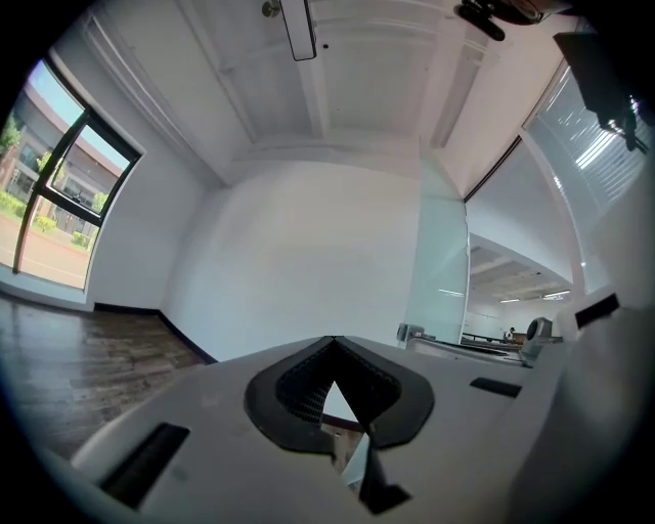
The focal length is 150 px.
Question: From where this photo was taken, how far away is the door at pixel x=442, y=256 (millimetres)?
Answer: Close to 787 mm.

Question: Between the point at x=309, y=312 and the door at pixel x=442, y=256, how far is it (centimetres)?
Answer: 103.4 cm

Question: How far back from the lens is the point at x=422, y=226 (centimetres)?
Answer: Somewhere near 66.6 cm.

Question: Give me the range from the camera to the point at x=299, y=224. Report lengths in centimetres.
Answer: The point at x=299, y=224 sits about 143.8 cm away.

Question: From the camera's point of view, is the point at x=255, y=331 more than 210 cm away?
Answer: no

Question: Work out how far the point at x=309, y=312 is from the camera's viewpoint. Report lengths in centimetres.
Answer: The depth is 121.9 cm.

